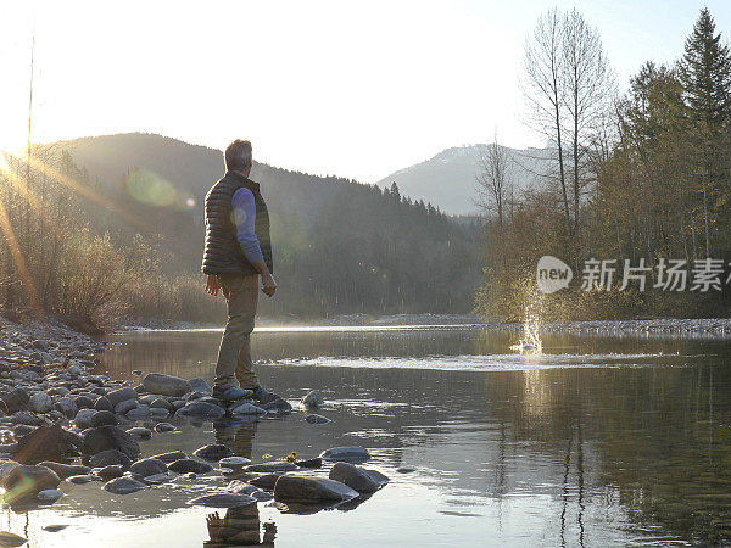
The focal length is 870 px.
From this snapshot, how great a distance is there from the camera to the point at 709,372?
35.4 ft

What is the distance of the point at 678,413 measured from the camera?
6622mm

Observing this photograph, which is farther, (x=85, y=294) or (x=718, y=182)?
(x=718, y=182)

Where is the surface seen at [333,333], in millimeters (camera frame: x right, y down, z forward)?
(-1340, 2440, 35948)

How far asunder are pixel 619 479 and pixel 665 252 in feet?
109

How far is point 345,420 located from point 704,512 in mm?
3640

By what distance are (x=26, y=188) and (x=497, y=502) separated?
58.7 feet

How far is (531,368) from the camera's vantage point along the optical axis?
12.1m

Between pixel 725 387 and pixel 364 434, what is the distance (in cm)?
448

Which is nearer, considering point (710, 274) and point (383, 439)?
point (383, 439)

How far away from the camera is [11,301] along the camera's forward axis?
20207mm

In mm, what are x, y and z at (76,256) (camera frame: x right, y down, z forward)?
(-8019, -490, 23762)

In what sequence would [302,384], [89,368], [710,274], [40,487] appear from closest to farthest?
1. [40,487]
2. [302,384]
3. [89,368]
4. [710,274]

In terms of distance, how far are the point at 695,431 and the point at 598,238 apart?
105ft

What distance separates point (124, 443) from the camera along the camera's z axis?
16.7 feet

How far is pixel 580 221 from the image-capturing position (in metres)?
36.9

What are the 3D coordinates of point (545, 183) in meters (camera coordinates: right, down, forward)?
(7.97, -4.03, 39.20)

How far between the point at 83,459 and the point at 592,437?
10.0ft

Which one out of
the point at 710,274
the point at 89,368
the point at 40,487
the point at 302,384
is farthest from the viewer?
the point at 710,274

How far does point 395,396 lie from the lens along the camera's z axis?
27.7ft

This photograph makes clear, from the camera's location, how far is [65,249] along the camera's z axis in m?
22.8

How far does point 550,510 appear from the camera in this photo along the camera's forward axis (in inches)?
136
